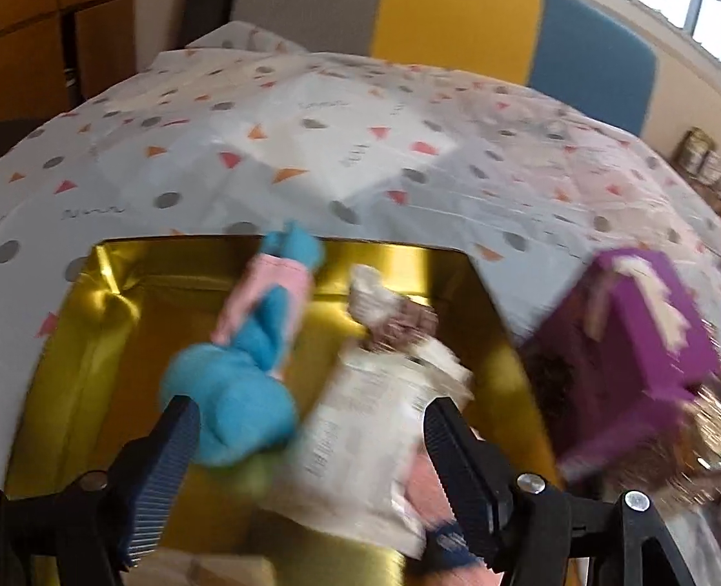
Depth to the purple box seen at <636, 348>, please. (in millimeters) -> 165 mm.
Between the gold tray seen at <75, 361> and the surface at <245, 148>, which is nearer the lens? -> The gold tray seen at <75, 361>.
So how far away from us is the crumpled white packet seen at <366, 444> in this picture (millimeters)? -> 190 mm.
